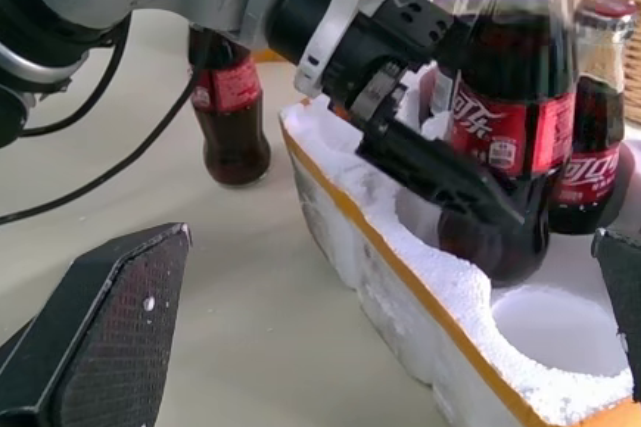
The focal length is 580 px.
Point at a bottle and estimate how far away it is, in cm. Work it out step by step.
Location: (513, 100)
Edge pixels: (461, 78), (573, 92)
Apparent span = sqrt((573 - 461)^2 + (92 - 78)^2) = 113 px
Physical span: about 4.7 cm
Depth = focal length * physical span / apparent span = 580 * 4.7 / 113 = 24.1 cm
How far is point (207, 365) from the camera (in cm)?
35.0
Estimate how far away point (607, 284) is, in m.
0.099
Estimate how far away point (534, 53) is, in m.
0.227
